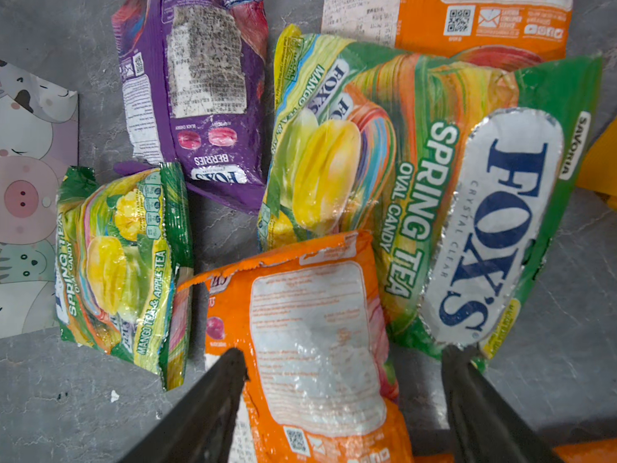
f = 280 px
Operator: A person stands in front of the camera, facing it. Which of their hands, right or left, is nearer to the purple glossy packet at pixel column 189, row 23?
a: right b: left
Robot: a
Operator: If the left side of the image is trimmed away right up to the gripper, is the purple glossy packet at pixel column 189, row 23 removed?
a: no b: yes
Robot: b
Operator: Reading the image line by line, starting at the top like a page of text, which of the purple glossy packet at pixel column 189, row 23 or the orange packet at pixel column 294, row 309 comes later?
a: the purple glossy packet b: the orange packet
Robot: b
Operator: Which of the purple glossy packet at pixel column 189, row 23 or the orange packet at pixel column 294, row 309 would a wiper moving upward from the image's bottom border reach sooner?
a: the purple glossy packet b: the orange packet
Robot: b
